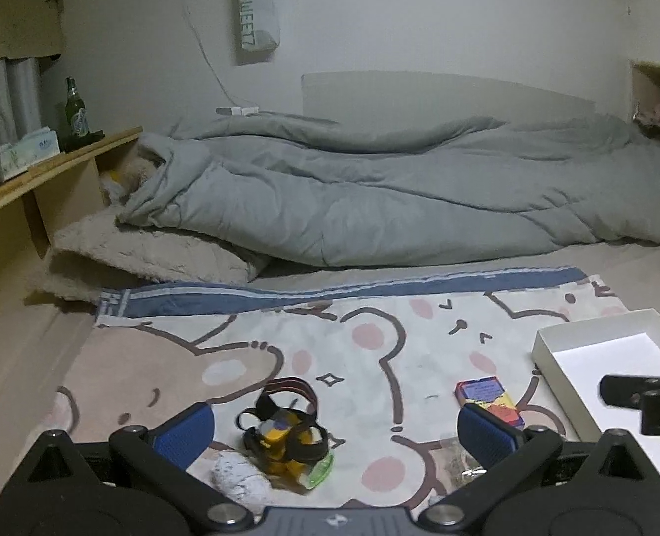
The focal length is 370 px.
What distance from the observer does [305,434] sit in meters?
0.340

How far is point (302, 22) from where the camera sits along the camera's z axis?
1.012 metres

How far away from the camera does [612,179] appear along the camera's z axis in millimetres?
822

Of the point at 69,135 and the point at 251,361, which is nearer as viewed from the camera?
the point at 251,361

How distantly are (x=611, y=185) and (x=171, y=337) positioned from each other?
113.4 cm

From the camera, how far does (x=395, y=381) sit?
465 millimetres

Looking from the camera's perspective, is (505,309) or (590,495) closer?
(590,495)

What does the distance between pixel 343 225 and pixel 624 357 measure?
1.891 ft

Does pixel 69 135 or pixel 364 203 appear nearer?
pixel 364 203

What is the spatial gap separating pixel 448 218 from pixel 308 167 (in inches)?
13.17

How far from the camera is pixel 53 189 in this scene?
2.734 ft

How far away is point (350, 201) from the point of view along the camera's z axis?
782 mm

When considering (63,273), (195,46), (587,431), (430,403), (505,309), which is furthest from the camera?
(195,46)

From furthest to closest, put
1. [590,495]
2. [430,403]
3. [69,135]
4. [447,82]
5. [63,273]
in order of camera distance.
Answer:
[447,82], [69,135], [63,273], [430,403], [590,495]

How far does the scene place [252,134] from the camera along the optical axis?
0.895m

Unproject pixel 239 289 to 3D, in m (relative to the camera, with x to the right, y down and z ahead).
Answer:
(-0.164, 0.037, 0.655)

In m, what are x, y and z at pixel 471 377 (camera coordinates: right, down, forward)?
(0.191, 0.144, 0.456)

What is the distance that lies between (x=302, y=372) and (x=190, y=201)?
380 millimetres

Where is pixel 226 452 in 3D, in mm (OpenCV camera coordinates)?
(-112, 193, 347)

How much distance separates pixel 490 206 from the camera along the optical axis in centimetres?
77.1

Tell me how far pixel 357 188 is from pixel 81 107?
970 millimetres

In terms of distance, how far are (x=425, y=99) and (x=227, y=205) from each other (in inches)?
32.58

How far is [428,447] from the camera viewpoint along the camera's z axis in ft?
1.200
